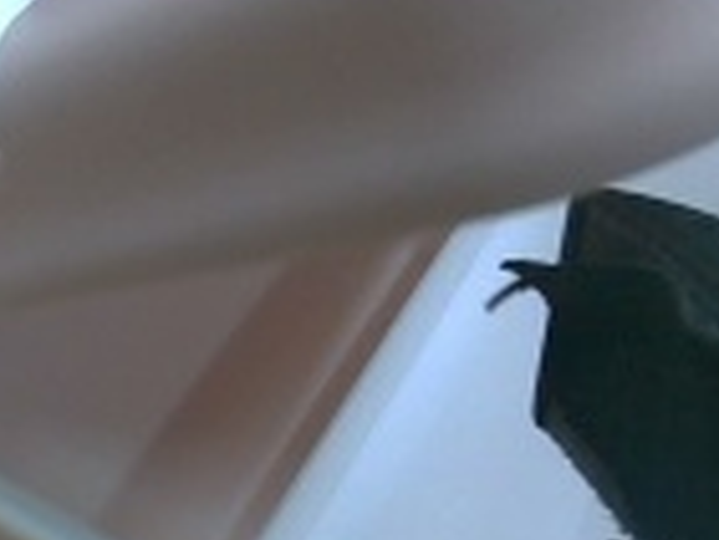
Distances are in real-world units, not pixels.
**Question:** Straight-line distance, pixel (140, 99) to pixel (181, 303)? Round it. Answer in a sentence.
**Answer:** In the real scene, pixel (140, 99) and pixel (181, 303) are separated by 0.12 m, point to point.

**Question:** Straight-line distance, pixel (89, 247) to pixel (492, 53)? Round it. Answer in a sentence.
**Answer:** In the real scene, pixel (89, 247) and pixel (492, 53) are separated by 0.05 m, point to point.

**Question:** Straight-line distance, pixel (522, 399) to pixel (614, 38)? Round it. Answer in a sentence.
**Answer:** In the real scene, pixel (522, 399) and pixel (614, 38) are separated by 0.14 m, point to point.

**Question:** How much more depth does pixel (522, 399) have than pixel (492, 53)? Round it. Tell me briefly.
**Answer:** The range offset of pixel (522, 399) beyond pixel (492, 53) is 0.13 m.

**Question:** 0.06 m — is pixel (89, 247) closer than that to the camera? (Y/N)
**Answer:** N

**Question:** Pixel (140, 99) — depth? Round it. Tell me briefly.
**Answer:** Pixel (140, 99) is at a depth of 0.09 m.

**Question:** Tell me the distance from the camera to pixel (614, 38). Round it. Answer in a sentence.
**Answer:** The estimated depth of pixel (614, 38) from the camera is 0.08 m.

